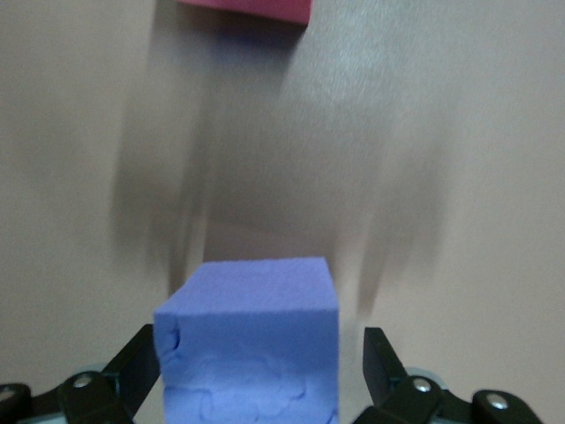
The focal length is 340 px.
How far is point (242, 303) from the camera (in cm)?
11.4
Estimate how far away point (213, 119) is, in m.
0.16
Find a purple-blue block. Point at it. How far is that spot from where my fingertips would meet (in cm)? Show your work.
Where the fingertips would meet: pixel (263, 345), depth ~ 16.4 cm
Purple-blue block: pixel (245, 335), depth ~ 10.8 cm
Ahead = object depth - fingertip depth = 10.8 - 16.4 = -5.6 cm
Right of the fingertips ~ -0.2 cm
Down from the fingertips ~ -2.4 cm
Total distance = sqrt(ahead**2 + right**2 + down**2) = sqrt((-5.6)**2 + (-0.2)**2 + (-2.4)**2) = 6.1 cm
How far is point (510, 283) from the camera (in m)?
0.17
